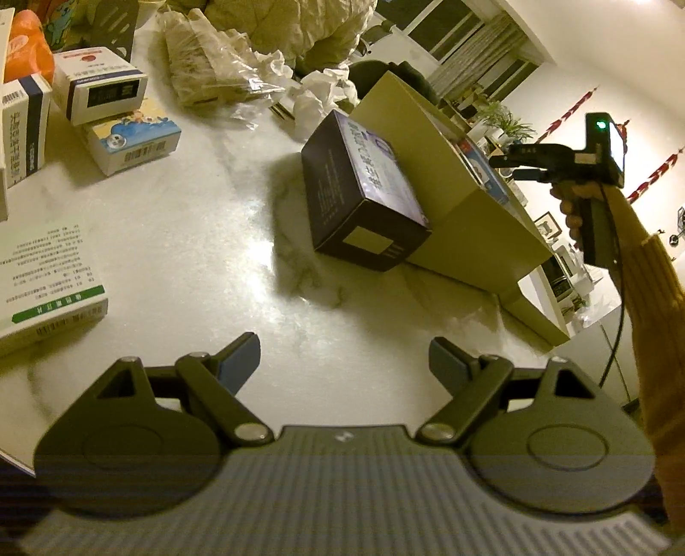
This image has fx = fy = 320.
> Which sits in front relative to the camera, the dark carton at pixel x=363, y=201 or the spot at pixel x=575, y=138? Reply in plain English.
Comparing the dark carton at pixel x=363, y=201 and the spot at pixel x=575, y=138, the smaller distance from the camera belongs to the dark carton at pixel x=363, y=201.
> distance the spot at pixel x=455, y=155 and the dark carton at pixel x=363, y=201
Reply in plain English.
The Euclidean distance from the spot at pixel x=455, y=155 to the dark carton at pixel x=363, y=201 measures 12.9 centimetres.
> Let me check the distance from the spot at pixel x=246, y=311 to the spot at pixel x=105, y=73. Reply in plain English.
distance from the spot at pixel x=246, y=311 to the spot at pixel x=105, y=73 is roughly 18.8 centimetres
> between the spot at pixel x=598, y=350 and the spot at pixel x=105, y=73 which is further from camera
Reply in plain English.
Comparing how far the spot at pixel x=598, y=350 and the spot at pixel x=105, y=73 are from the camera, the farther is the spot at pixel x=598, y=350.
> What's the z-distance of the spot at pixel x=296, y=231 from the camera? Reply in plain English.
The spot at pixel x=296, y=231 is at a depth of 25.4 centimetres.
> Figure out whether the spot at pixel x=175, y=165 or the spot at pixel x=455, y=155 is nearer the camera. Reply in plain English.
Checking the spot at pixel x=455, y=155 against the spot at pixel x=175, y=165, the one with less depth is the spot at pixel x=175, y=165.
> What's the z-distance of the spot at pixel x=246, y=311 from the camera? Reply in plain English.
From the viewpoint of this photo, the spot at pixel x=246, y=311 is 18.1 centimetres away.
